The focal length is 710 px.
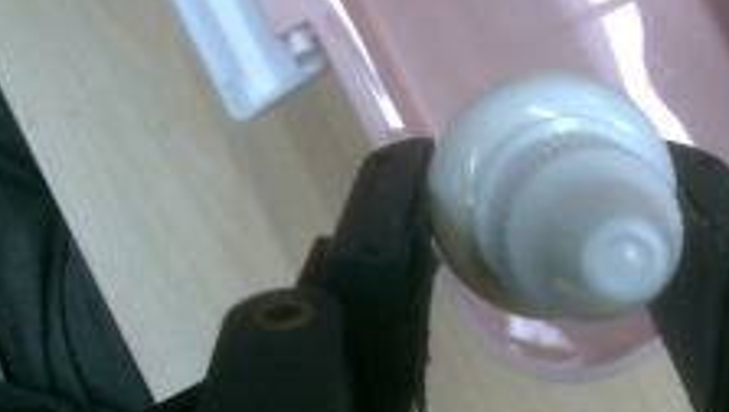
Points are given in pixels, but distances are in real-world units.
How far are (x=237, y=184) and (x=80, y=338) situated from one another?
0.599 feet

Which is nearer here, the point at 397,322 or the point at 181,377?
the point at 397,322

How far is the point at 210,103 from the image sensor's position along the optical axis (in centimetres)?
28.5

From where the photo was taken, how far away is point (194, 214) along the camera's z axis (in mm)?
289

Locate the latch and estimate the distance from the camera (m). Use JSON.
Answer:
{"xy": [227, 27], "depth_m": 0.173}

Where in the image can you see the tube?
(557, 197)

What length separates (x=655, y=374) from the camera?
26.5cm

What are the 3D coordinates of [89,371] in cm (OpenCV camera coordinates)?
(-14.4, 8.7, 41.3)

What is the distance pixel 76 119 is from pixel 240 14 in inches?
5.86

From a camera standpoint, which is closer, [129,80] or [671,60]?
[671,60]

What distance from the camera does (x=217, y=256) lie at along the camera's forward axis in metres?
0.288

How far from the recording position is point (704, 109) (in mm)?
254

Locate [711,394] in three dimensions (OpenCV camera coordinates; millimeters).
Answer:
(38, 21, 74)

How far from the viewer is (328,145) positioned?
279 millimetres

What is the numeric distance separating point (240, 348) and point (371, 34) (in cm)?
22.1

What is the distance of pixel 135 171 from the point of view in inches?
11.47

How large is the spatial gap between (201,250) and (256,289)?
0.026 metres

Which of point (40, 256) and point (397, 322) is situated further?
point (40, 256)

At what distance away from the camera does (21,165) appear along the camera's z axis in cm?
43.0
